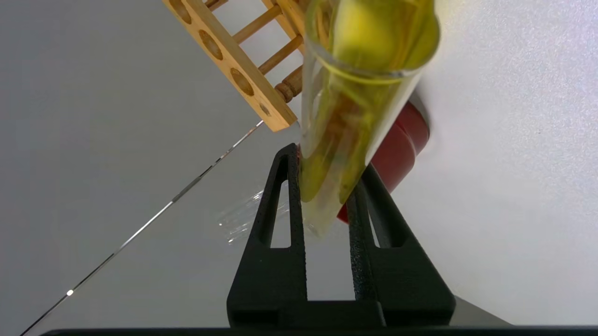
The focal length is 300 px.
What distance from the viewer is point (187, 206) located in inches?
15.43

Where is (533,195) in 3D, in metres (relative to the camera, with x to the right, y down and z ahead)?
(0.164, 0.021, 0.206)

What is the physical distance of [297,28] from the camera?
239 millimetres

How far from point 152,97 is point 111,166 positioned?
97 mm

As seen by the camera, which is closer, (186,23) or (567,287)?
(186,23)

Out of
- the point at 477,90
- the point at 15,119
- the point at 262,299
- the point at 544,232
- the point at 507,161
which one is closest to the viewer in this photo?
the point at 262,299

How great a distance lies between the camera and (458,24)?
160 mm

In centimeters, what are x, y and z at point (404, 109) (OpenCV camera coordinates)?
(8.2, -4.2, 22.6)

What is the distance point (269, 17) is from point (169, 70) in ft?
0.638

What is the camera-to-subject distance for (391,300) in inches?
2.64

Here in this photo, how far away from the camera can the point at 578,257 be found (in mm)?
218

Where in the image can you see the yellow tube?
(354, 116)

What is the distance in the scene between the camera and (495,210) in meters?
0.249

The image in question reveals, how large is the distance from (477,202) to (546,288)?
10.9 cm

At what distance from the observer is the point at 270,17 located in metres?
0.238

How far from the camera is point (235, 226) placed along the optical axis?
41.4cm

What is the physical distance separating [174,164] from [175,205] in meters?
0.053

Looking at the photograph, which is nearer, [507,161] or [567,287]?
[507,161]
